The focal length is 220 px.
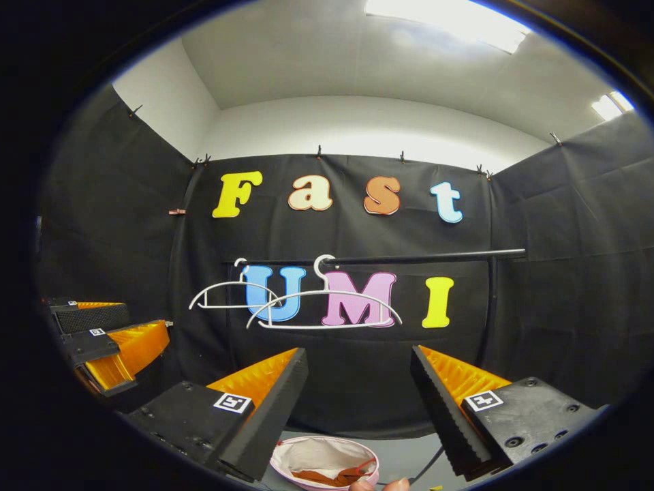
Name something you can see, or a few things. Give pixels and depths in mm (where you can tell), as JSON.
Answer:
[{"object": "brown clothes", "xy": [326, 477]}, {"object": "rail", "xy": [411, 259], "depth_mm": 383}]

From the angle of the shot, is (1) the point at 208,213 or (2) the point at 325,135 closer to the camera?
(1) the point at 208,213

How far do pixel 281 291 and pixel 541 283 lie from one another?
1.274 meters

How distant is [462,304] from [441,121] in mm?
1841

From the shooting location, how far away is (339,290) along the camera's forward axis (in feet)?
3.182

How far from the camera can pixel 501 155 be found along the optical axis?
139.8cm

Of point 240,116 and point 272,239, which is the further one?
point 240,116

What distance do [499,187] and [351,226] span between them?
101.2 centimetres

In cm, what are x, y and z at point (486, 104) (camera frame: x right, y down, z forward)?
(156.0, -171.1, 133.4)

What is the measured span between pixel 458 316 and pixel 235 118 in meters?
2.471

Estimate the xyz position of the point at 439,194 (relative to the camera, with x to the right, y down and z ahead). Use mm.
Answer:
(616, -329, 1072)

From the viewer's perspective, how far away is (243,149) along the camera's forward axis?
149.7cm

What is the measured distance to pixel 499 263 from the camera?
933mm

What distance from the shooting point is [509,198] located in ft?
3.058

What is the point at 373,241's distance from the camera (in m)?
1.027

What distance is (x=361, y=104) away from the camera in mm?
1644

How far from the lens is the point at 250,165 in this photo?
117.3cm

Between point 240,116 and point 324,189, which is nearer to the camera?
point 324,189
